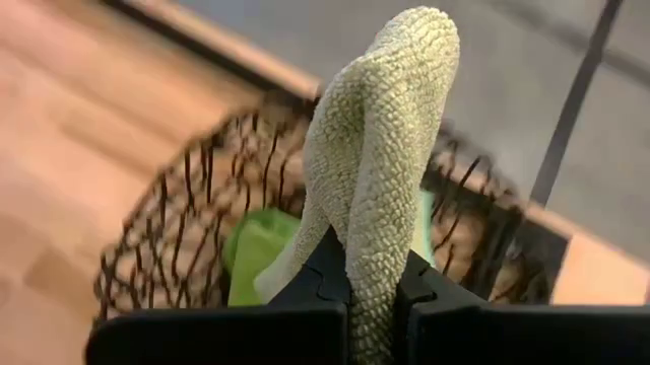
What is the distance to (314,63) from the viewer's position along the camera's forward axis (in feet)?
4.45

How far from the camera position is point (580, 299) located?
1.141 ft

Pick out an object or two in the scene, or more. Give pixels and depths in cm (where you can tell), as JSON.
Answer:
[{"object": "pale green towel", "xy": [375, 266], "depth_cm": 7.2}, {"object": "lime green towel", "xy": [262, 254]}]

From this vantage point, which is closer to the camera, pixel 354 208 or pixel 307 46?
pixel 354 208

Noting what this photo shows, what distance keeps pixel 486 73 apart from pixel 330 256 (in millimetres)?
1585

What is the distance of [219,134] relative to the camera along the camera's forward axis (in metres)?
0.35

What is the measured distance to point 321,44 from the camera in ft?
4.53

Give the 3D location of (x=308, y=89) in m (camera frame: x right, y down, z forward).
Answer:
(-0.025, -0.102, 0.361)

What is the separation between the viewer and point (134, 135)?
342 millimetres

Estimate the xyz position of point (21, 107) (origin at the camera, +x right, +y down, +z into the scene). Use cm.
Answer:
(-32.1, -7.7, 33.8)

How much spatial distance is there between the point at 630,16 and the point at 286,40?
1.66 meters

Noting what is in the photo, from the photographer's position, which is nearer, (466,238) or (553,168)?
(466,238)

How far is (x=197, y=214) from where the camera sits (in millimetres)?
330

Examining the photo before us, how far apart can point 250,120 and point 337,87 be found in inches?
11.35

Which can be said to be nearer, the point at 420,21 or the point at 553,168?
the point at 420,21

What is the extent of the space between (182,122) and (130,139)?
2.16 inches

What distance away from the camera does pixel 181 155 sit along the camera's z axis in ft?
1.11

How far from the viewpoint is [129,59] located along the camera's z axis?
360 millimetres
